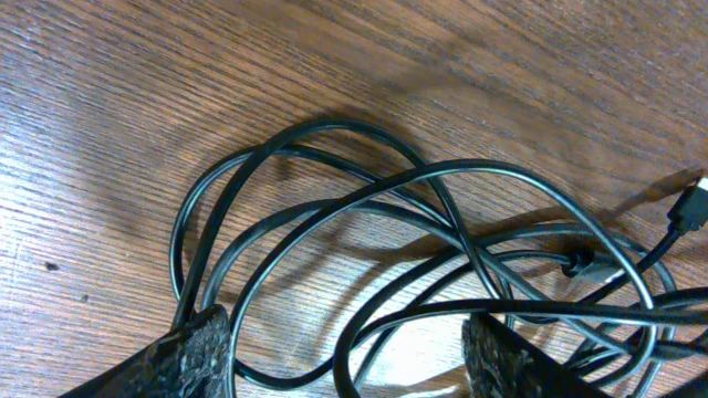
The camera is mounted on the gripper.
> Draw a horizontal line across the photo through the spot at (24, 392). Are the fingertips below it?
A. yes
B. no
B. no
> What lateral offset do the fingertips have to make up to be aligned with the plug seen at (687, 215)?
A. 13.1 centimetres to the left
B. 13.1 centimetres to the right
B. 13.1 centimetres to the right
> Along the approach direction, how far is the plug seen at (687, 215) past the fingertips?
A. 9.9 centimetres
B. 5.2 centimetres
B. 5.2 centimetres
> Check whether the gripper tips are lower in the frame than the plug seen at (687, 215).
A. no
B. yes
B. yes
